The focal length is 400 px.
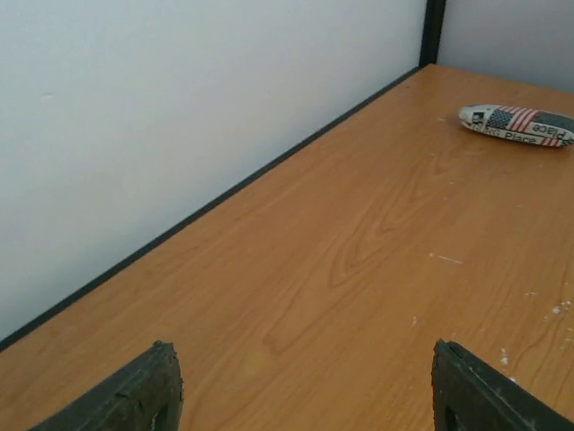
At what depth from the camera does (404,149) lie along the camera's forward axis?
59.0 centimetres

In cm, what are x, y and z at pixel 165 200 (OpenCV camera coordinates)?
(-15.0, -1.8, 50.0)

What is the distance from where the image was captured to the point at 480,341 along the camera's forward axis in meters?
0.345

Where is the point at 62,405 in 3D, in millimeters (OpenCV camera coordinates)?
(-190, 162, 338)

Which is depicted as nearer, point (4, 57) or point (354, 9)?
point (4, 57)

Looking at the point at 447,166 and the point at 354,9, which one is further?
the point at 354,9

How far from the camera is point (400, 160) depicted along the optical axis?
57.0 centimetres

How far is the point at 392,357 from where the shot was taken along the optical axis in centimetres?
34.3

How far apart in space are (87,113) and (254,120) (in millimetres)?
230

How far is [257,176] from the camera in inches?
23.20

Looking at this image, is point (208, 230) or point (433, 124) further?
point (433, 124)

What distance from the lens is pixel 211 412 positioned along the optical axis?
322mm

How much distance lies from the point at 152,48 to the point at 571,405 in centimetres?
49.0

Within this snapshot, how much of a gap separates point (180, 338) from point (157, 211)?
0.586 feet

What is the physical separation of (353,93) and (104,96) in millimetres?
456

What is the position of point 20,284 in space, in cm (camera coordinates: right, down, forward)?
(-26.7, 6.9, 40.5)

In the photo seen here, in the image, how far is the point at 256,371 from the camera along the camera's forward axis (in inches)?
13.62

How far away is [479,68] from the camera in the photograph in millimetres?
806

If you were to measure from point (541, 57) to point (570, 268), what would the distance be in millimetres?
504

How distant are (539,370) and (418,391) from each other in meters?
0.104

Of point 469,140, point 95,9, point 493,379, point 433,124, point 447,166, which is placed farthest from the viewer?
point 433,124

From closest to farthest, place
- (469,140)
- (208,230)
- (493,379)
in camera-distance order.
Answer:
(493,379)
(208,230)
(469,140)

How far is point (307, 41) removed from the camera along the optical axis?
0.577 metres
